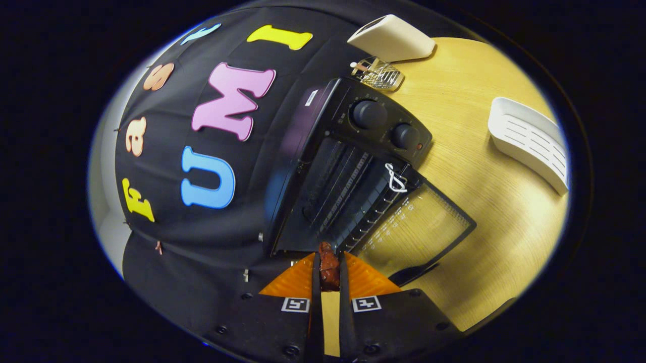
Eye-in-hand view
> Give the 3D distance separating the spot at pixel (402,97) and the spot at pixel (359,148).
Approximately 26.4 centimeters.
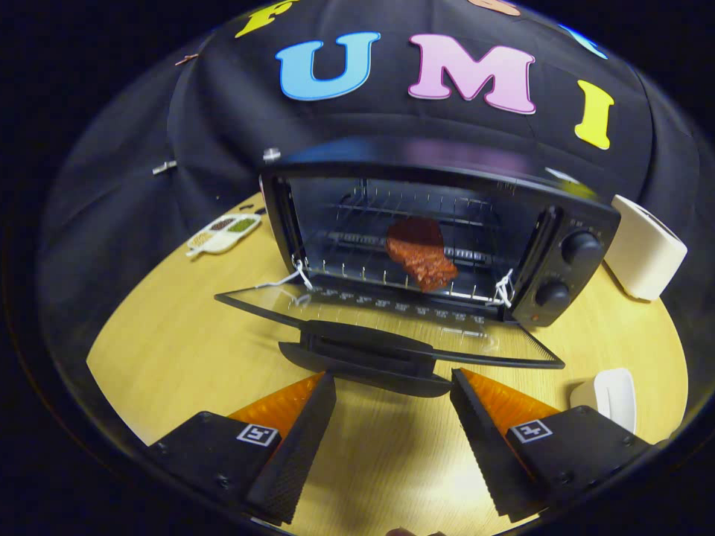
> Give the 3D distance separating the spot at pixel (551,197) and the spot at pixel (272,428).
Approximately 23.8 centimeters.
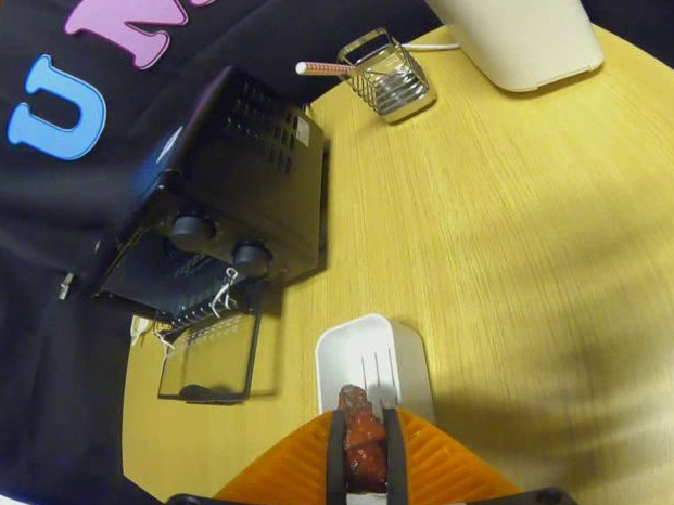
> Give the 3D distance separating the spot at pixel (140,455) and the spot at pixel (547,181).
Approximately 83.8 centimeters.
